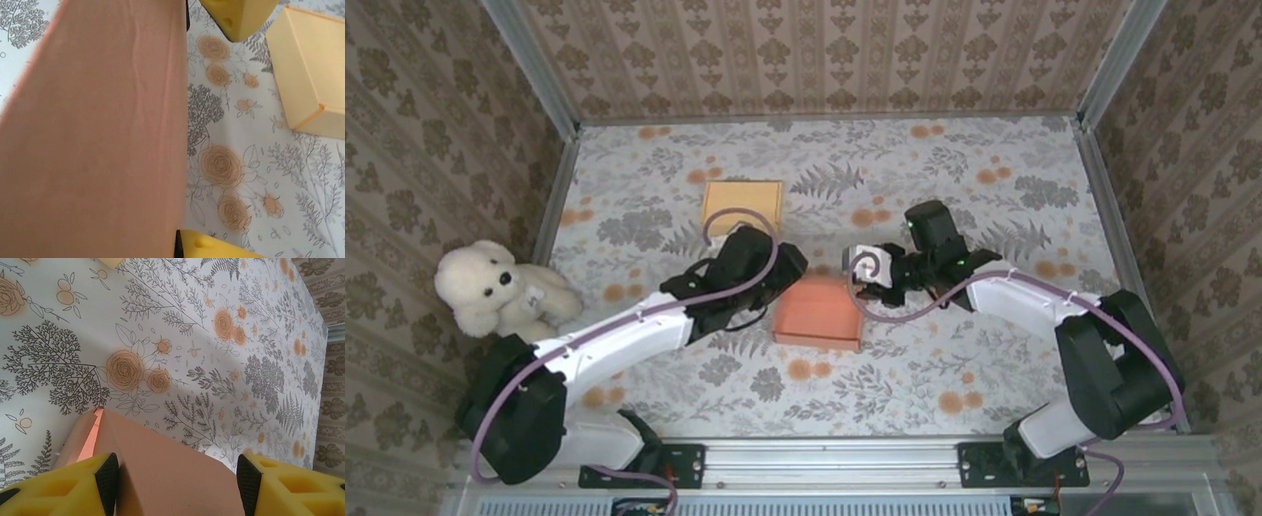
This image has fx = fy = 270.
Q: The spot at pixel column 292, row 252 — depth, in inches?
A: 8.4 inches
Q: Which is at a greater distance from the camera, the spot at pixel column 235, row 57 or the spot at pixel column 208, row 150?
A: the spot at pixel column 235, row 57
Q: Is the spot at pixel column 341, row 204 nearer the camera than the spot at pixel column 242, row 86 is? Yes or no?
A: yes
Q: What distance is the folded yellow-tan box near column 329, row 73 from the camera at, in inches?
A: 11.0 inches
Q: Work out how far the spot at pixel column 185, row 196 is from the camera's viewpoint. Measure in inches.
A: 8.4 inches
Q: How much is the distance from the spot at pixel column 292, row 252 to the folded yellow-tan box near column 329, row 73, in inches?
A: 7.1 inches
Q: Estimate the true distance between the spot at pixel column 341, row 204 and the spot at pixel column 235, row 57. Measure in inches.
A: 7.4 inches
Q: If I'm looking through this camera, how far away is the spot at pixel column 241, row 177, in inches?
A: 9.4 inches
